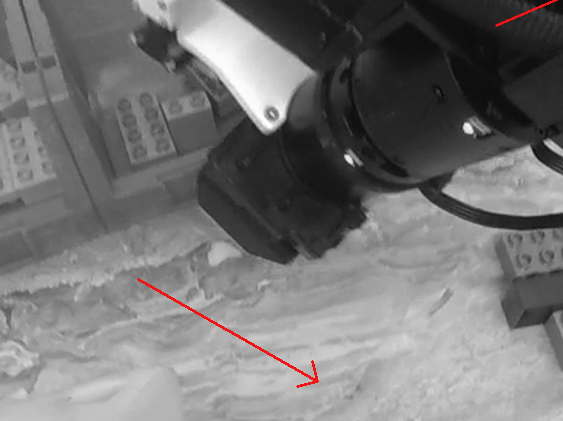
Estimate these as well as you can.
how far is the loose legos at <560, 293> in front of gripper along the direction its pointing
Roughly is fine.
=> Around 23 cm
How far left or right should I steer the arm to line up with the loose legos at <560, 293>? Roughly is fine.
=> 11 cm right
